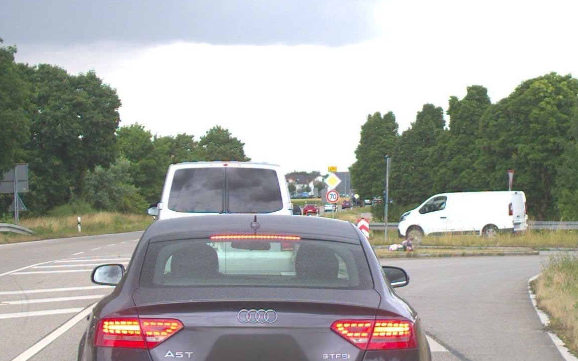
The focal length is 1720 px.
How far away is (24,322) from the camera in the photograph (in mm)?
20441

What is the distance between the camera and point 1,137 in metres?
71.7

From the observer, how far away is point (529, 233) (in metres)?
59.3

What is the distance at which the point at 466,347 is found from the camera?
17398 millimetres

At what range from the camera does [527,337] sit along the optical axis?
60.8ft

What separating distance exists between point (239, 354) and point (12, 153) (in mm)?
66627

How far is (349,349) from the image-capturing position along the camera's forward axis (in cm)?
809

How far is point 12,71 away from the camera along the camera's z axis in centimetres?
7119

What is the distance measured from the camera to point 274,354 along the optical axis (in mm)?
8186

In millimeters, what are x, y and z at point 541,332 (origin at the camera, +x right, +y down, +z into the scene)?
(2824, 1686, 19261)

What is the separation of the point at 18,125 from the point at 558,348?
56281mm

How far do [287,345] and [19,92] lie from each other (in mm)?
65002

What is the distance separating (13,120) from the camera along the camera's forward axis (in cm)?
7144

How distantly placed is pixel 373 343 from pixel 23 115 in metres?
64.8

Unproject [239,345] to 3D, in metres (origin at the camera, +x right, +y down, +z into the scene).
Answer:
(-0.23, 0.77, 8.11)

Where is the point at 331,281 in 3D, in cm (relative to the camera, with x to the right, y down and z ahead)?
(22, 52, 887)
